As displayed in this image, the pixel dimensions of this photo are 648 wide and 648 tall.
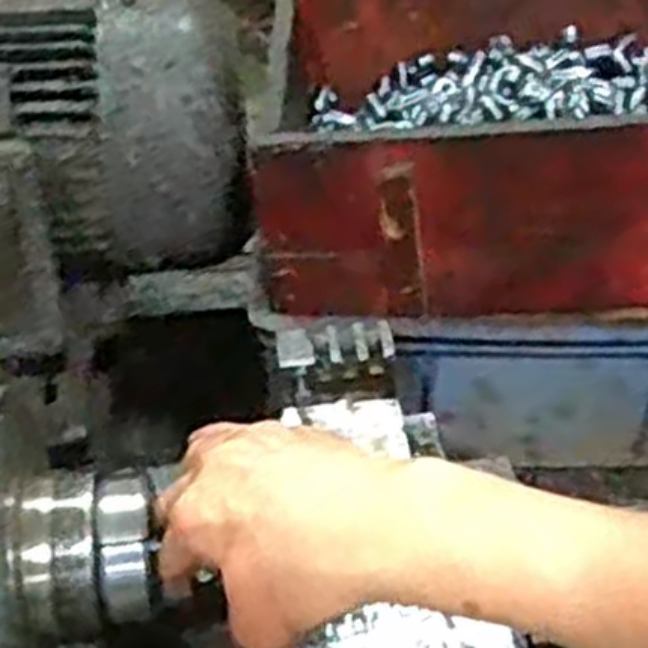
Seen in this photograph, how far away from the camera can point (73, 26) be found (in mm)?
714

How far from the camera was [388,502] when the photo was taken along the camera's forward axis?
38.4 centimetres

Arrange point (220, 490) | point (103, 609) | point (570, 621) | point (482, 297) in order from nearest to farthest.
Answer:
1. point (570, 621)
2. point (220, 490)
3. point (103, 609)
4. point (482, 297)

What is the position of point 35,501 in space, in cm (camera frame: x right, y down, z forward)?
(-12.2, 7.5, 47.7)

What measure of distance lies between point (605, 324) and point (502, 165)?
137mm

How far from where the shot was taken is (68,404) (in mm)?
761

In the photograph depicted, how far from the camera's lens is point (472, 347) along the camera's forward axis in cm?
73.4

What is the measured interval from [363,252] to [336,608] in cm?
34.3

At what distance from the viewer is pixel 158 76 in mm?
713

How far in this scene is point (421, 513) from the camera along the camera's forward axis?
1.236 feet

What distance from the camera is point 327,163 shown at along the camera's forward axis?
0.663 metres

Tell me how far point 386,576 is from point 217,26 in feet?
1.549

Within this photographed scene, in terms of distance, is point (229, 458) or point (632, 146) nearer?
point (229, 458)

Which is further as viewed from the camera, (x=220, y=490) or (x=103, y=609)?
(x=103, y=609)

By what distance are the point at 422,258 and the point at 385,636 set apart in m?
0.286

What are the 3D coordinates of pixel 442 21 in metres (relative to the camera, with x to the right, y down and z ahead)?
(0.090, -0.229, 0.850)

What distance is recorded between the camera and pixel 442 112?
0.789 metres

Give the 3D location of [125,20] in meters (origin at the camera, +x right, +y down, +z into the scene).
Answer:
(-0.125, -0.192, 0.719)

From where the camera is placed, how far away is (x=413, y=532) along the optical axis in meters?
0.377

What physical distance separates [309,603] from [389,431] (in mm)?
238

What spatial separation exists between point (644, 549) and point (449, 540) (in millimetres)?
64

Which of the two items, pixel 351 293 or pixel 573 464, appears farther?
pixel 573 464

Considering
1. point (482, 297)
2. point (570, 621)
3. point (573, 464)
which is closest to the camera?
point (570, 621)
